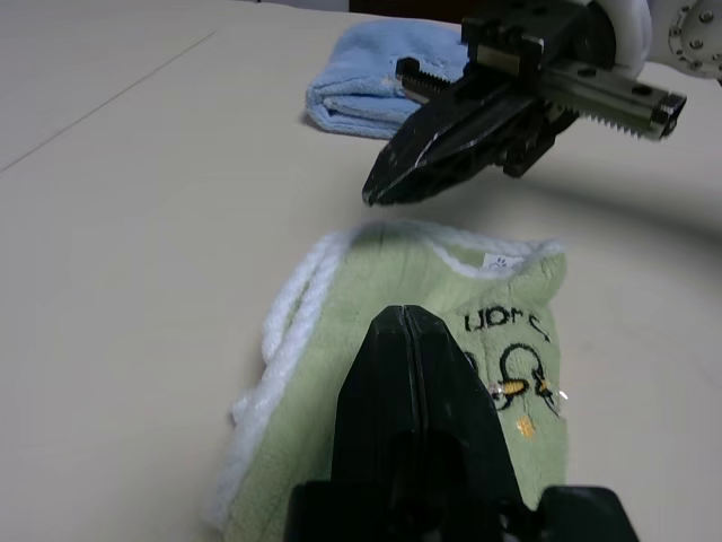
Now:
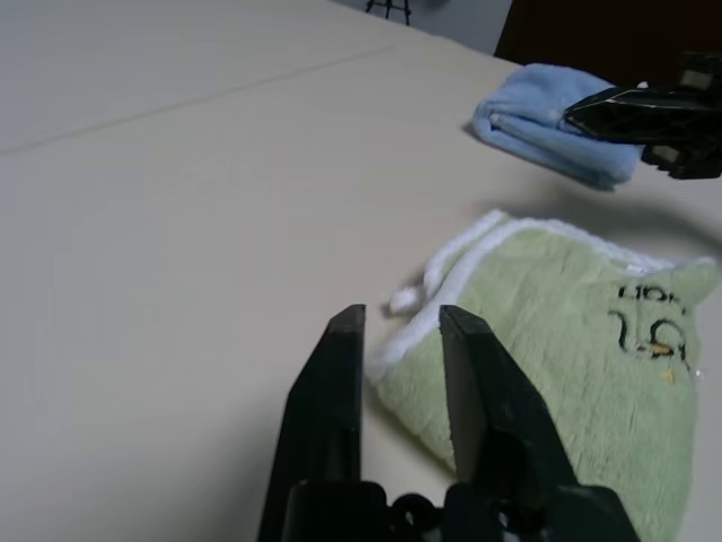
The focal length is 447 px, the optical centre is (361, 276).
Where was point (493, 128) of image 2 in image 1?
[331, 113]
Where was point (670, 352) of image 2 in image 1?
[524, 387]
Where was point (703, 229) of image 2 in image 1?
[567, 164]
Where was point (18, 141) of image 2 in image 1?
out of view
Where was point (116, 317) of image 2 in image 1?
out of view
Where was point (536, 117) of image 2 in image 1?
[370, 91]
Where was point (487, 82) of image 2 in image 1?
[324, 49]
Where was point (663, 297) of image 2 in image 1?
[506, 317]
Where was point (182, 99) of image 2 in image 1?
out of view
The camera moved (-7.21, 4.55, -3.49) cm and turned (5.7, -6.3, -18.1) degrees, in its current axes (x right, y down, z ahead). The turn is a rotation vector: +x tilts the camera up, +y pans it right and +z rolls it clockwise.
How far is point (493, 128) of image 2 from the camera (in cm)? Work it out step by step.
Same point in image 1: (331, 113)
Lens distortion: small
With the camera's turn undone = (331, 113) rotated by (-5.7, 6.3, 18.1) degrees = (424, 167)
Disparity in x = 424 - 493 = -69 px
Pixels from centre = 424 - 361 = 63 px
Depth = (focal length * move right - pixels from centre * move ahead) / disparity = (447 * (-7.21) - 63 * (-3.49)) / (-69) = (-3222.87 - (-219.87)) / (-69) = -3003 / (-69) = 43.5 cm
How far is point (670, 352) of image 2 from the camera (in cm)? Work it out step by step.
Same point in image 1: (524, 387)
Lens distortion: small
With the camera's turn undone = (524, 387) rotated by (-5.7, 6.3, 18.1) degrees = (534, 499)
Disparity in y = 499 - 352 = 147 px
Pixels from centre = 499 - 276 = 223 px
Depth = (focal length * move down - pixels from centre * move ahead) / disparity = (447 * 4.55 - 223 * (-3.49)) / 147 = (2033.85 - (-778.27)) / 147 = 2812.12 / 147 = 19.1 cm
